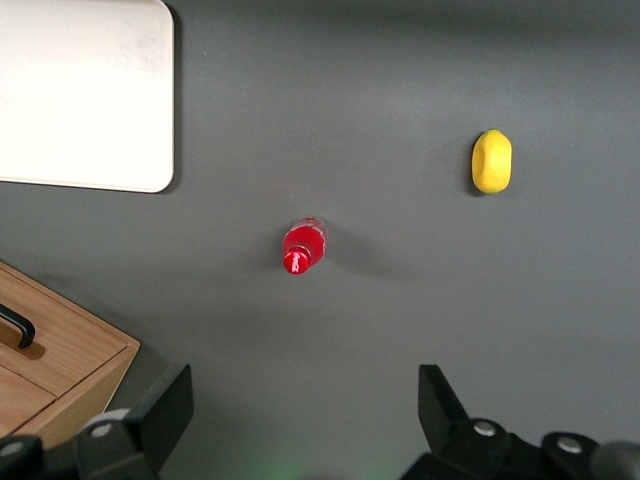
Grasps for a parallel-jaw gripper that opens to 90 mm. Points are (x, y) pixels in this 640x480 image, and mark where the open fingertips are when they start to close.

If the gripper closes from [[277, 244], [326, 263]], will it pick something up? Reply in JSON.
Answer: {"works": true}

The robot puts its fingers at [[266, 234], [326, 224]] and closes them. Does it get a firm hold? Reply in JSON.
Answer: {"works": false, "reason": "misses"}

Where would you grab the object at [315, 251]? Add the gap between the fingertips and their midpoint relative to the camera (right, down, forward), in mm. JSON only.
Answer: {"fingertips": [[266, 254], [333, 249]], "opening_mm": 75, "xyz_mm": [-28, 13, 433]}

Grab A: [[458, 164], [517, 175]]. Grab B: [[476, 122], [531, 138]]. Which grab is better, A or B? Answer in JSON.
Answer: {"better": "A", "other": "slips"}

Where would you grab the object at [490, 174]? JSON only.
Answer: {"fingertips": [[463, 163], [513, 164]]}

